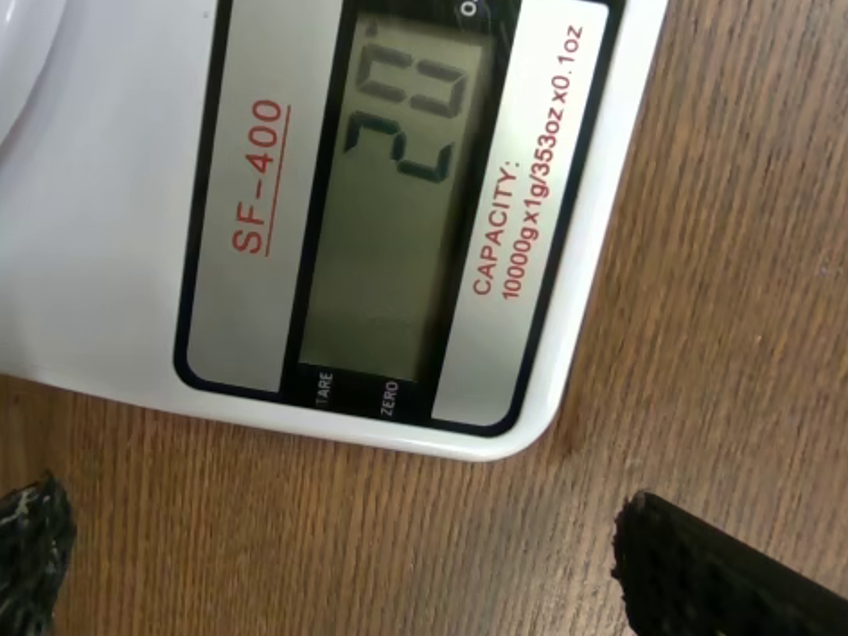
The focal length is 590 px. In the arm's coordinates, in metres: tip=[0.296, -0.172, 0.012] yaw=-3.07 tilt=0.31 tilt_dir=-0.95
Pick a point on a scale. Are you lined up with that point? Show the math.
Scale: at (243, 220)
Spot straight below the gripper: (368, 463)
Gap right in the image ≈ -0.017 m
Gap up in the image ≈ 0.048 m
Image right, in the arm's axes = (cos(yaw), sin(yaw)) = (cos(-3.07), sin(-3.07)) = (-0.997, -0.072)
Image up, in the arm's axes = (-sin(yaw), cos(yaw)) = (0.072, -0.997)
Move = gap right × image right + gap up × image up = -0.017 × (-0.997, -0.072) + 0.048 × (0.072, -0.997) = (0.020, -0.047) m
New position = tip + move = (0.296, -0.172) + (0.020, -0.047) = (0.316, -0.219) m
Length of the move = √(0.020² + (-0.047)²) = 0.051 m
Lined up (within 0.02 m)? 0.051 ≥ 0.02, so no
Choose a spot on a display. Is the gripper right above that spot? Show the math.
Display: at (419, 63)
Spot straight below the gripper: (368, 463)
Gap right in the image ≈ 0.009 m
Gap up in the image ≈ 0.072 m
Image right, in the arm's axes = (cos(yaw), sin(yaw)) = (cos(-3.07), sin(-3.07)) = (-0.997, -0.072)
Image up, in the arm's axes = (-sin(yaw), cos(yaw)) = (0.072, -0.997)
Move = gap right × image right + gap up × image up = 0.009 × (-0.997, -0.072) + 0.072 × (0.072, -0.997) = (-0.004, -0.072) m
New position = tip + move = (0.296, -0.172) + (-0.004, -0.072) = (0.292, -0.244) m
Length of the move = √((-0.004)² + (-0.072)²) = 0.072 m
Lined up (within 0.02 m)? 0.072 ≥ 0.02, so no
